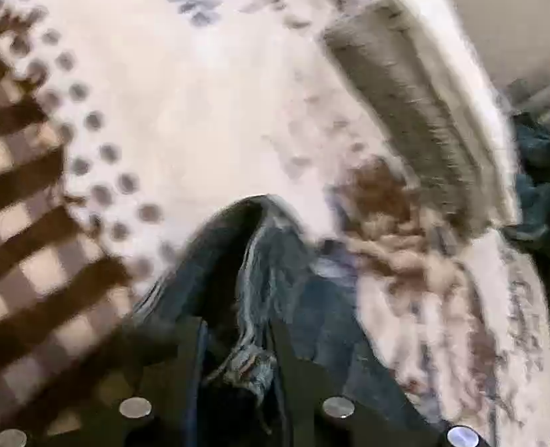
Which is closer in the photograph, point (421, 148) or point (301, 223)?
point (301, 223)

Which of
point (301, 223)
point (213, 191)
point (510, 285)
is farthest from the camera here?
point (510, 285)

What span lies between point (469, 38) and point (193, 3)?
5.109 feet

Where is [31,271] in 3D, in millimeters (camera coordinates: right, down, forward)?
(-102, 20, 149)

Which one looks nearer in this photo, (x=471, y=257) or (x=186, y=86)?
(x=186, y=86)

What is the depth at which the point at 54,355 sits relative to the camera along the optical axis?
0.470 feet

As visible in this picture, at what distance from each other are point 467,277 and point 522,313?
25.2cm

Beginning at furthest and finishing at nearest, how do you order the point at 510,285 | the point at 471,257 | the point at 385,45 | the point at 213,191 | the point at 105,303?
the point at 510,285
the point at 471,257
the point at 385,45
the point at 213,191
the point at 105,303

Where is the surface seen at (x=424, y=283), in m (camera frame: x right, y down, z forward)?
(0.145, 0.058, 0.376)

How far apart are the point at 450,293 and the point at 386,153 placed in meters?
0.167

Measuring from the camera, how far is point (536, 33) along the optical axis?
1279 millimetres

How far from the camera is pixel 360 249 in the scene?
0.317m

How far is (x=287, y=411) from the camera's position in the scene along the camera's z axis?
0.075 metres

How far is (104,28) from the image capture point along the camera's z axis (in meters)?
0.212

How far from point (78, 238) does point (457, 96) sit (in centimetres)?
37.5

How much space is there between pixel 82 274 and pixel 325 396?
12.8 cm

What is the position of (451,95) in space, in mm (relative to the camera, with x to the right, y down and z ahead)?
(184, -130, 381)

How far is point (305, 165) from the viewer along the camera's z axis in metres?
0.300

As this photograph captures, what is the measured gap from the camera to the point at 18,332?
13.6 cm

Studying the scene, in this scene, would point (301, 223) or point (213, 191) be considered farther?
point (301, 223)

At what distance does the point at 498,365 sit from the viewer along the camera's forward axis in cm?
45.9

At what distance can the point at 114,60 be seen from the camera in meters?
0.209

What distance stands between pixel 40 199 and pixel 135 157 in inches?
2.15
